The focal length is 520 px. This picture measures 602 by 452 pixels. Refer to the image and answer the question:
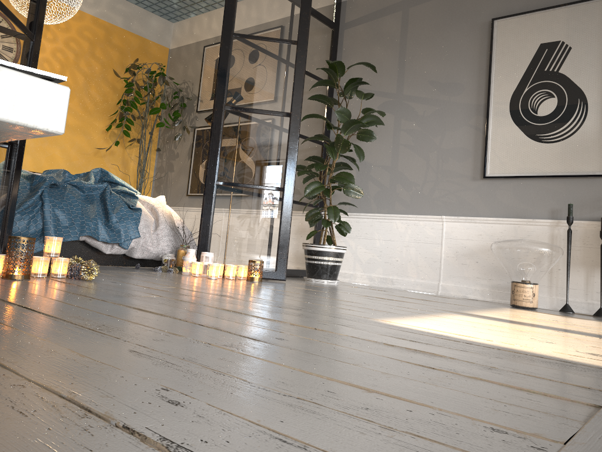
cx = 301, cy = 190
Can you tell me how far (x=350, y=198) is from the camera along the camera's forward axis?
181 inches

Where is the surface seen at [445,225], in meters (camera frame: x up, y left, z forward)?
(-0.27, -1.11, 4.01)

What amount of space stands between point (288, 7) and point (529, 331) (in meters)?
2.83

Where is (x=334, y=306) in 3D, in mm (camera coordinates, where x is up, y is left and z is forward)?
(-535, -156, 2401)

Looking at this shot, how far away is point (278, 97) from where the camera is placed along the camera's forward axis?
12.6 ft

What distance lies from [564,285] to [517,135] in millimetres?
1086

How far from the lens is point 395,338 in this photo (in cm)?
164

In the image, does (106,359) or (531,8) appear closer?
(106,359)

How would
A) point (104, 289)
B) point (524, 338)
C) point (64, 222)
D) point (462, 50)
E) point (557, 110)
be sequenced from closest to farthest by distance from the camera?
point (524, 338)
point (104, 289)
point (64, 222)
point (557, 110)
point (462, 50)

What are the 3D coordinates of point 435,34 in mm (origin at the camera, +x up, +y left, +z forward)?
(1287, -1114, 4296)

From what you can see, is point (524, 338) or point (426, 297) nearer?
point (524, 338)

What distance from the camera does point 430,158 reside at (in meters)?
4.17

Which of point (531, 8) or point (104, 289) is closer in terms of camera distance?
point (104, 289)

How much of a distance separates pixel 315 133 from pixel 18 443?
420 centimetres

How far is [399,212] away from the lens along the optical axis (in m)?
4.28

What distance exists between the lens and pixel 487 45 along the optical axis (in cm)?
400

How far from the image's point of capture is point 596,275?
3.32m

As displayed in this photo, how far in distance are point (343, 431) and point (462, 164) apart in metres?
3.50

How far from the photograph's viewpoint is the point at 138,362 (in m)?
1.03

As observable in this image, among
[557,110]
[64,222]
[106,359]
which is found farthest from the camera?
[557,110]

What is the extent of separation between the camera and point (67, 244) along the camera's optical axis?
343 cm

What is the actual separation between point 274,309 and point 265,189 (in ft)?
5.76

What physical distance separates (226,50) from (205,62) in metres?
2.44
